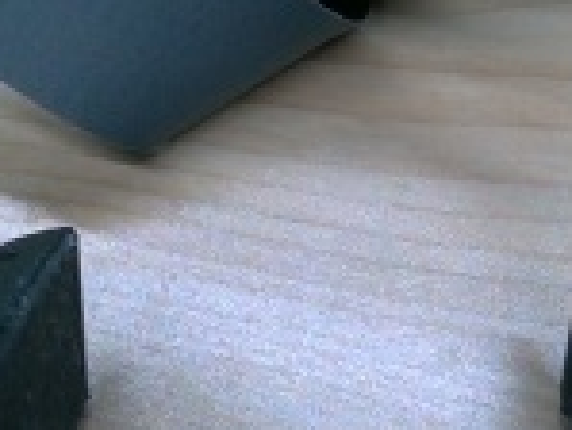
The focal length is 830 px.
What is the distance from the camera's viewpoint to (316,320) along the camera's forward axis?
110 mm

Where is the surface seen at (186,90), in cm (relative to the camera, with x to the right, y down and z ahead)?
(-1.4, -1.7, 11.5)

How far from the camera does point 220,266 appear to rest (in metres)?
0.114

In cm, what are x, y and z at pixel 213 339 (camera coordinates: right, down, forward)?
(-1.0, 1.6, 10.8)

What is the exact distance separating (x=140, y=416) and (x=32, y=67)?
1.88 inches

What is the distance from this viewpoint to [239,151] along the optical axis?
12.4 cm

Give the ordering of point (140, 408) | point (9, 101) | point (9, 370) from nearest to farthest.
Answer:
point (9, 370), point (140, 408), point (9, 101)

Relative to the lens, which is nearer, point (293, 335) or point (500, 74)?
point (293, 335)

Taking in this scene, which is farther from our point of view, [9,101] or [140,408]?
[9,101]

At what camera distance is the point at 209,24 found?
111mm

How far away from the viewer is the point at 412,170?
12.3 cm

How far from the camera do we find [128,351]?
106 millimetres

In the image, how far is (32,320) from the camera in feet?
0.241

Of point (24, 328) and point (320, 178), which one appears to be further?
point (320, 178)

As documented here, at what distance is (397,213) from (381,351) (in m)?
0.022

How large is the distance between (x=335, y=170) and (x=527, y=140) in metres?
0.030

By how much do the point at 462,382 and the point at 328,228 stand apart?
0.028 meters

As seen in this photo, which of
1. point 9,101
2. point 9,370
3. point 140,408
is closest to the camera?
point 9,370

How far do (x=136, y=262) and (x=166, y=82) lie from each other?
0.082 ft

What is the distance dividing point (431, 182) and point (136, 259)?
44 millimetres

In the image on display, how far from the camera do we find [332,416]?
103 mm

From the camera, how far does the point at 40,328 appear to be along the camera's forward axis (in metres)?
0.075

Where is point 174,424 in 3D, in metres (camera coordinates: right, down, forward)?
(-0.014, 0.026, 0.102)
